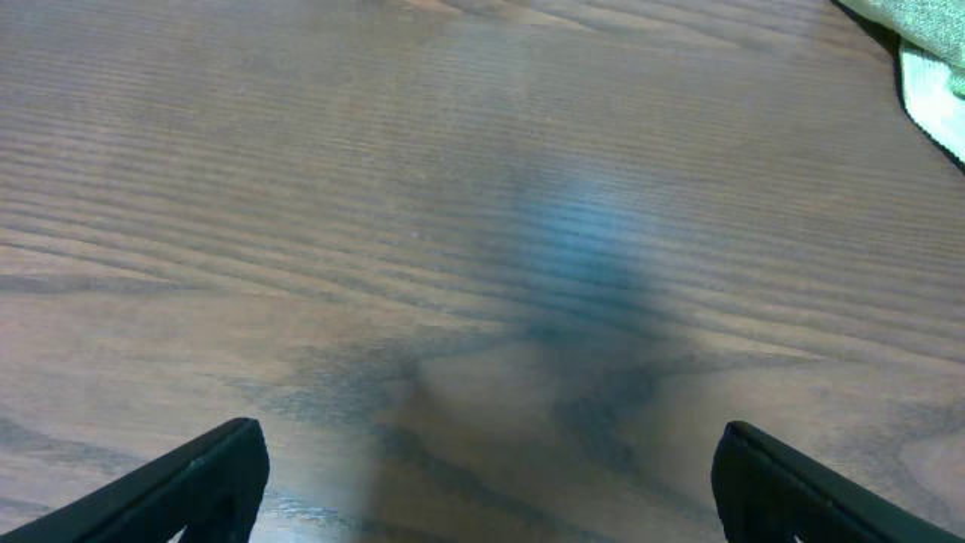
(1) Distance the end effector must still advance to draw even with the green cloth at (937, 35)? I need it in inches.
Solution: About 8.7 inches.
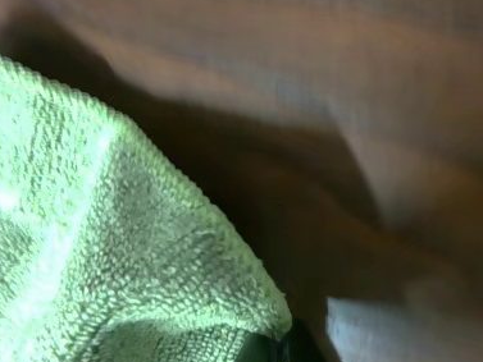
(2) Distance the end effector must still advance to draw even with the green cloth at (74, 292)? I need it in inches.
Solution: About 0.8 inches.
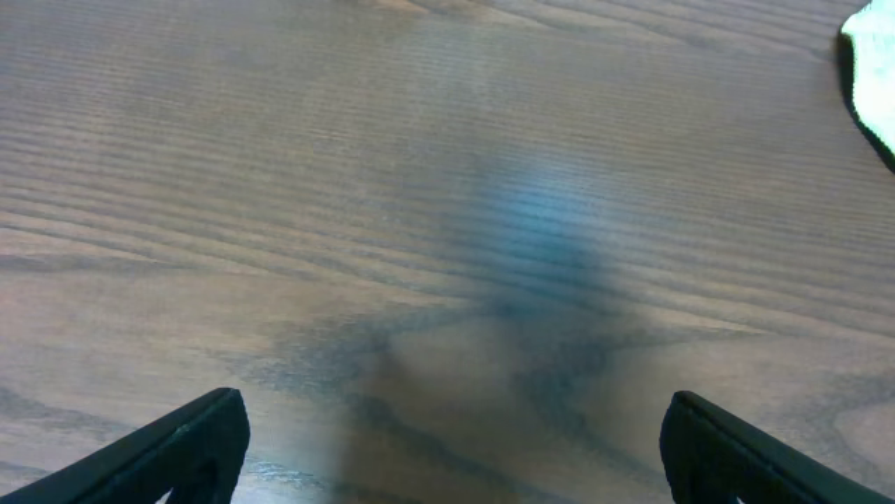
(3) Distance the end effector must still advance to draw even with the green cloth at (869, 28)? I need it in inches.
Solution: About 9.9 inches.
